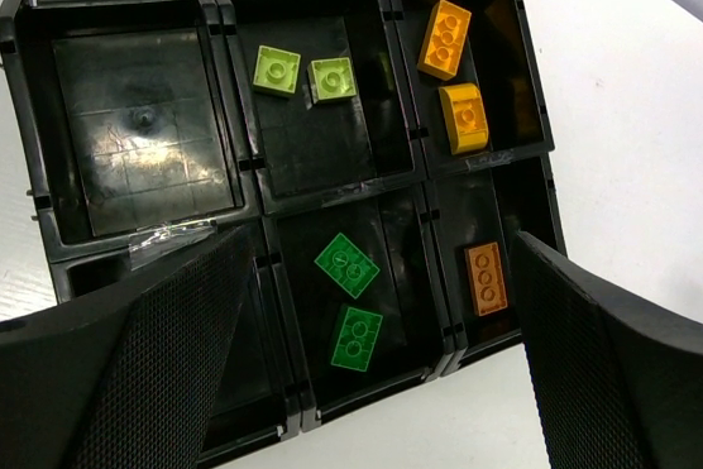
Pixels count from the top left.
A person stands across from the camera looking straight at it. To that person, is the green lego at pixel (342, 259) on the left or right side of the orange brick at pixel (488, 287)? right
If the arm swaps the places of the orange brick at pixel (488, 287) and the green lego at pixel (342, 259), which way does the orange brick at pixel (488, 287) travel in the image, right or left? left
